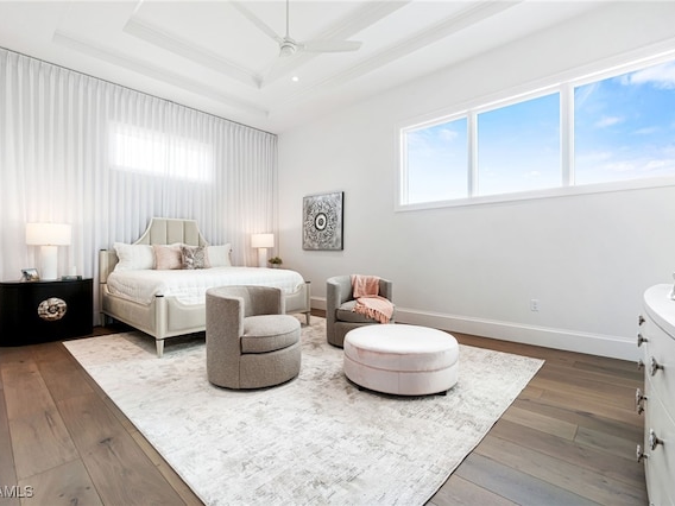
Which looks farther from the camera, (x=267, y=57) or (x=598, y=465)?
(x=267, y=57)

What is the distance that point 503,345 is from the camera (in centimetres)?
350

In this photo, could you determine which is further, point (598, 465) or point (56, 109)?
point (56, 109)

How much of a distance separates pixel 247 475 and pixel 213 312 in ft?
3.88

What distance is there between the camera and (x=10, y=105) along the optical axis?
365 centimetres

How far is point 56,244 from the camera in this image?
354 centimetres

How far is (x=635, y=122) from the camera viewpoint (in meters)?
3.04

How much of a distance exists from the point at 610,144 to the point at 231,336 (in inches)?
149

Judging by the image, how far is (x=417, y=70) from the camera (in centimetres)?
415

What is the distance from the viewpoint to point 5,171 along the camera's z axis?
11.9ft

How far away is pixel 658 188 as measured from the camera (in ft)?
9.42

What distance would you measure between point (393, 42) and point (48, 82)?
417 cm

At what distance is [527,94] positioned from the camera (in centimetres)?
360

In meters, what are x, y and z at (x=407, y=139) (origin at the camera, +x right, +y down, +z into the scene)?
(0.97, -1.59, 4.61)

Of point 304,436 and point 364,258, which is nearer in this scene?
point 304,436

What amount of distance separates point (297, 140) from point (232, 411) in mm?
5062

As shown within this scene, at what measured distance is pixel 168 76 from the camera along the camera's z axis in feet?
14.3

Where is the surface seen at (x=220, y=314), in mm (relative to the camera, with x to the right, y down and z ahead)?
(-836, 436, 2312)

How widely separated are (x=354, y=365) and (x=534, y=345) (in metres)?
2.25

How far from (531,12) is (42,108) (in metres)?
5.47

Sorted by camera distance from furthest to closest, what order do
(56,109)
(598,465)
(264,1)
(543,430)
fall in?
1. (56,109)
2. (264,1)
3. (543,430)
4. (598,465)

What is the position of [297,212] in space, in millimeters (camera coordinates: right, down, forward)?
(-746, -756, 6041)

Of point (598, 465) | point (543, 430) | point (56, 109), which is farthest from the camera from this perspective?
point (56, 109)
